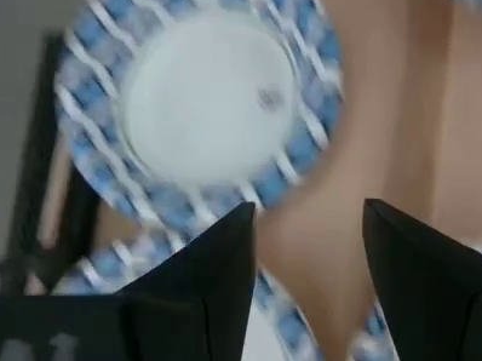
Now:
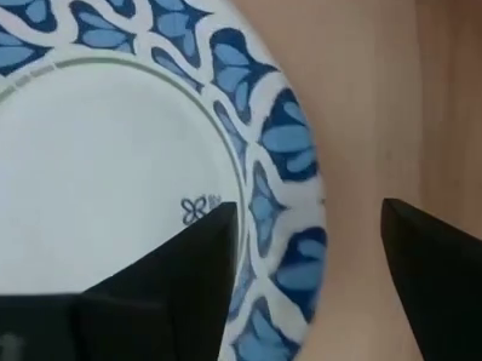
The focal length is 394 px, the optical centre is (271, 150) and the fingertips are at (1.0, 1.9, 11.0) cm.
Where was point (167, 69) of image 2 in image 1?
[266, 23]
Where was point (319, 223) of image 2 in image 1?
[338, 91]
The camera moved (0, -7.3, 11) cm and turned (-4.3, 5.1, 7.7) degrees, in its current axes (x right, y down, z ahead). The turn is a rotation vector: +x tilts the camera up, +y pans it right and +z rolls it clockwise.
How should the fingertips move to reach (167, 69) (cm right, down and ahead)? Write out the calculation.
Match in image 1: (266, 23)
Lens distortion: small
Without the rotation = (266, 23) rotated by (4.3, -5.1, -7.7) degrees = (211, -7)
Disparity in y = -7 − 69 = -76 px
Pixels from centre = -7 − 150 = -157 px
Depth = (focal length × move down − pixels from centre × move ahead) ÷ disparity = (394 × (-7.3) − (-157) × 11) ÷ (-76) = (-2876.2 − (-1727)) ÷ (-76) = -1149.2 ÷ (-76) = 15.1 cm
Right of the camera = (x − centre x) × depth ÷ focal length = (167 − 271) × 15.1 ÷ 394 = -4.0 cm
Down from the camera = (y − centre y) × depth ÷ focal length = (69 − 150) × 15.1 ÷ 394 = -3.1 cm
From the fingertips = (right, down, depth) − fingertips = (-4.0, -3.1, 15.1) − (1.0, 1.9, 11.0) = (-5.0, -5.0, 4.1) cm
Between the fingers? no
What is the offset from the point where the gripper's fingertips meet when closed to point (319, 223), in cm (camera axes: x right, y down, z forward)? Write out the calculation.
Match in image 1: (338, 91)
Lens distortion: small
Without the rotation = (338, 91) rotated by (4.3, -5.1, -7.7) degrees = (293, 55)
Disparity in y = 55 − 223 = -168 px
Pixels from centre = 55 − 150 = -95 px
Depth = (focal length × move down − pixels from centre × move ahead) ÷ disparity = (394 × (-7.3) − (-95) × 11) ÷ (-168) = (-2876.2 − (-1045)) ÷ (-168) = -1831.2 ÷ (-168) = 10.9 cm
Right of the camera = (x − centre x) × depth ÷ focal length = (319 − 271) × 10.9 ÷ 394 = 1.3 cm
Down from the camera = (y − centre y) × depth ÷ focal length = (223 − 150) × 10.9 ÷ 394 = 2.0 cm
From the fingertips = (right, down, depth) − fingertips = (1.3, 2.0, 10.9) − (1.0, 1.9, 11.0) = (0.3, 0.1, -0.1) cm
Between the fingers? yes
